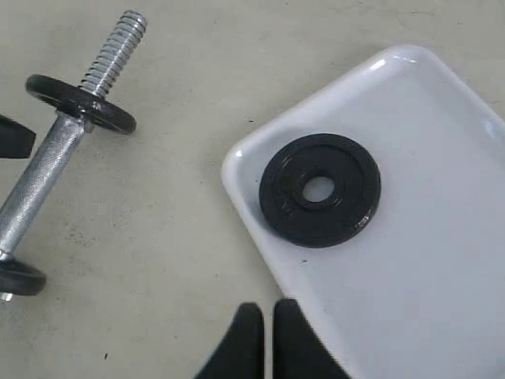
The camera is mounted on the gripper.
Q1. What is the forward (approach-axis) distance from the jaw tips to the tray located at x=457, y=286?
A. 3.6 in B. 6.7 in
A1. B

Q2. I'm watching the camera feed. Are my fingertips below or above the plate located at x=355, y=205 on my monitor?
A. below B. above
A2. A

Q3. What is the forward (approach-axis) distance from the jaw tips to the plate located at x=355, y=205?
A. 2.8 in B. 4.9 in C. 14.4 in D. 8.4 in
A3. D

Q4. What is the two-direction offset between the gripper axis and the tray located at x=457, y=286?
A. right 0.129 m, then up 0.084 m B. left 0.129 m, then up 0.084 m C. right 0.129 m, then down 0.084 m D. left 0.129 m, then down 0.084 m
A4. C

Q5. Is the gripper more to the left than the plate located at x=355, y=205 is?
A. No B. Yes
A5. B

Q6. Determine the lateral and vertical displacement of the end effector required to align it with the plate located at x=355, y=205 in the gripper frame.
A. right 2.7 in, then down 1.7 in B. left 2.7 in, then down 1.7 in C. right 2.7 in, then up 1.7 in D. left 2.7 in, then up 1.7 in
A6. A

